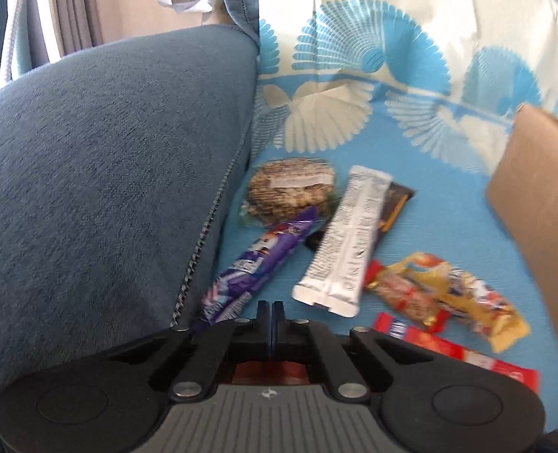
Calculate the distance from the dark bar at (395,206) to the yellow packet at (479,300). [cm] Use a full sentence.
The vector from the dark bar at (395,206) to the yellow packet at (479,300) has a length of 11.3 cm.
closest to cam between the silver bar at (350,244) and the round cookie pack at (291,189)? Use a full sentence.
Between the silver bar at (350,244) and the round cookie pack at (291,189), the one that comes first in depth is the silver bar.
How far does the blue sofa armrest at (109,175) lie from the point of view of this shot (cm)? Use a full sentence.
The blue sofa armrest at (109,175) is at a depth of 9.4 cm.
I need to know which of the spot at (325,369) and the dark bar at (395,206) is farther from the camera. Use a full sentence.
Measured from the camera, the farther of the spot at (325,369) and the dark bar at (395,206) is the dark bar at (395,206).
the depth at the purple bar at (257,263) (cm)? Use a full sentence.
The distance from the camera to the purple bar at (257,263) comes out to 17.1 cm.
